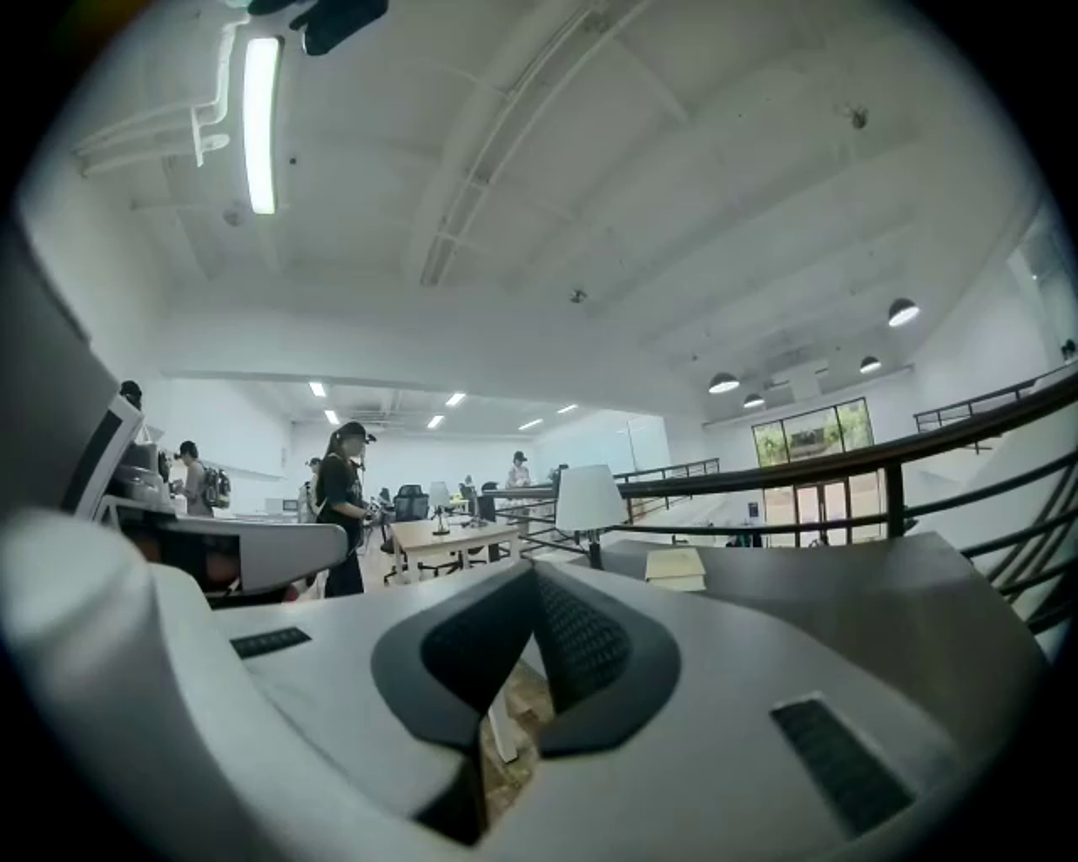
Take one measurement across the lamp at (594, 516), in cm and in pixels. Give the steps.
Real span ≈ 18.6 cm
Edges: (556, 516), (624, 516)
Span in the image = 624 - 556 = 68 px
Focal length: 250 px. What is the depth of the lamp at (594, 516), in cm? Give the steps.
Depth = focal length * real span / span in the image = 250 * 18.6 / 68 = 68.4 cm
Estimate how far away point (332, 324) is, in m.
2.05
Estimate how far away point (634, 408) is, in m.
4.36
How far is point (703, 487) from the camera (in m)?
0.88
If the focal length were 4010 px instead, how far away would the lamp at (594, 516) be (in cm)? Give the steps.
Depth = focal length * real span / span in the image = 4010 * 18.6 / 68 = 1096.9 cm
